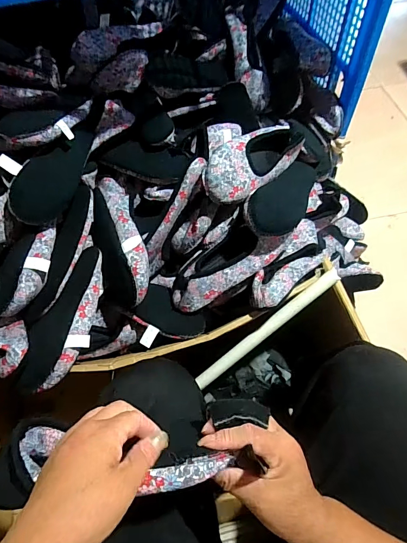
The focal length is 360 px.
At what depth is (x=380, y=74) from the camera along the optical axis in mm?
1598

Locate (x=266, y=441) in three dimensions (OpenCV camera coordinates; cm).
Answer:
(5.6, 15.1, 31.8)

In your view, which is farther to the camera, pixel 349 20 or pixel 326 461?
pixel 349 20

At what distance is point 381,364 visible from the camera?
0.411 metres

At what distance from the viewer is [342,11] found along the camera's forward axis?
2.529ft

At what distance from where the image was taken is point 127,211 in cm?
67.7

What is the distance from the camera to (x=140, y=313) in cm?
63.6

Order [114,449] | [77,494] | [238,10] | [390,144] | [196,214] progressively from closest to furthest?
[77,494]
[114,449]
[196,214]
[238,10]
[390,144]

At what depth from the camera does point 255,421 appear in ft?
1.101

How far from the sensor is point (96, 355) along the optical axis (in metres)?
0.660

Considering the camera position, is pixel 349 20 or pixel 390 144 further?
pixel 390 144

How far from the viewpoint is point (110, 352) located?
654 mm

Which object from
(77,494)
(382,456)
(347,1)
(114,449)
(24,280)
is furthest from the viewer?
(347,1)

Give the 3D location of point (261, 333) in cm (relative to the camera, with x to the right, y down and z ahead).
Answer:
(10.9, 11.6, 67.5)

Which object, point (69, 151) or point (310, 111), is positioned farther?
point (310, 111)

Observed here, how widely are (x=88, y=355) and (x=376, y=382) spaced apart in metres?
0.478

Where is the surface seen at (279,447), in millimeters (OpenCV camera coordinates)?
(68, 158, 320)

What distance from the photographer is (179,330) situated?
24.78 inches

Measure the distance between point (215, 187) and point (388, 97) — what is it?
1361 millimetres

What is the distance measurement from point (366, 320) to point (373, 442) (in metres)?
1.167

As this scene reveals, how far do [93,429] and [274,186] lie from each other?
1.678ft

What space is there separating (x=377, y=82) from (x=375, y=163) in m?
0.477

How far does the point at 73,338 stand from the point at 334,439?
1.331 feet
